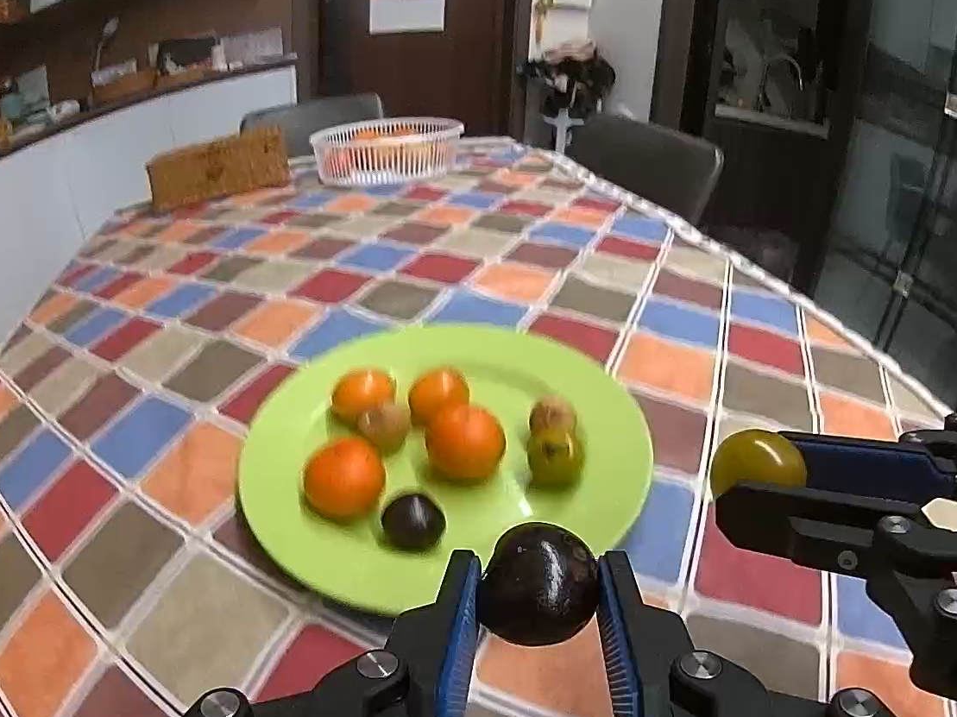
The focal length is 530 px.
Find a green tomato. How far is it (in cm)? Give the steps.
Location: (555, 455)
Edge pixels: (556, 427), (556, 487)
Span in pixels = 487 − 427 = 60 px
Physical span ≈ 2.9 cm
Distance = focal length × physical span ÷ span in pixels = 530 × 2.9 ÷ 60 = 25.6 cm
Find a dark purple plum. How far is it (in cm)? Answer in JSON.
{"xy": [538, 584], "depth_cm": 10.7}
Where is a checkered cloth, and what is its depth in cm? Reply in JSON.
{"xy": [139, 621], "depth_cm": 18.8}
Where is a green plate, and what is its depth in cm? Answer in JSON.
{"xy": [594, 525], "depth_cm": 23.7}
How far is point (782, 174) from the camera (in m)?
2.091
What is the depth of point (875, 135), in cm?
101.7
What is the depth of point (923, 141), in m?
0.898
